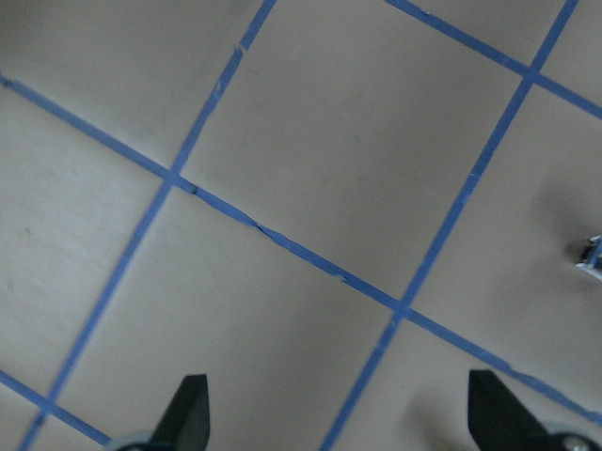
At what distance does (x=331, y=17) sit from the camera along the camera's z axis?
1.304 feet

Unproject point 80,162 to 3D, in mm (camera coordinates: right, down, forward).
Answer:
(-207, -59, 407)

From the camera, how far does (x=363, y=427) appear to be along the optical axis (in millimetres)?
391

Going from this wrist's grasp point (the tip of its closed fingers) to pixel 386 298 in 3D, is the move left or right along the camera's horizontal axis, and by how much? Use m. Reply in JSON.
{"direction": "right", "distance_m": 0.063}

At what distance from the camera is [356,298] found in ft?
1.289

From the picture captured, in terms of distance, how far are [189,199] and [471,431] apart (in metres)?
0.317

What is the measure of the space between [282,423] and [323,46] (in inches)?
13.54

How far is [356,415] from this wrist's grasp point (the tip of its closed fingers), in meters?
0.260

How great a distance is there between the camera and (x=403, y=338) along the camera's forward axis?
39.0cm

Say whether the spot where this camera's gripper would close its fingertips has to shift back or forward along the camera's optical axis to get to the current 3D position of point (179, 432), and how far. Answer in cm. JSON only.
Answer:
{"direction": "back", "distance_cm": 4.7}

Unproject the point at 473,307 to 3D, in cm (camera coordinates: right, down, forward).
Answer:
(15.1, 7.3, 38.7)

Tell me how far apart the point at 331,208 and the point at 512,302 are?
0.589 ft

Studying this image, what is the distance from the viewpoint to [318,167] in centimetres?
39.6

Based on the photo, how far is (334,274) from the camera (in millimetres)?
394

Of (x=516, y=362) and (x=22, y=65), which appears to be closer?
(x=516, y=362)

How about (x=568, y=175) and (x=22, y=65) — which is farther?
(x=22, y=65)

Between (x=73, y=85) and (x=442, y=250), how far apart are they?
0.372m

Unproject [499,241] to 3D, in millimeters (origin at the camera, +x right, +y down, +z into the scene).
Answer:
(174, 15, 387)

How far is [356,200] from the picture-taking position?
0.394 meters

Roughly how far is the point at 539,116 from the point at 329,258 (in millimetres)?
224

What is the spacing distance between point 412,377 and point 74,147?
1.226ft

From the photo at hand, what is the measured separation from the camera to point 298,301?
1.298 feet

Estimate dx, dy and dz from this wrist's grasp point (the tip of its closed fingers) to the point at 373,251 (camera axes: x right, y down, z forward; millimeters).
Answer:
(52, -34, 232)

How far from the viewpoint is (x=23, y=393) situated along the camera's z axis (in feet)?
1.338
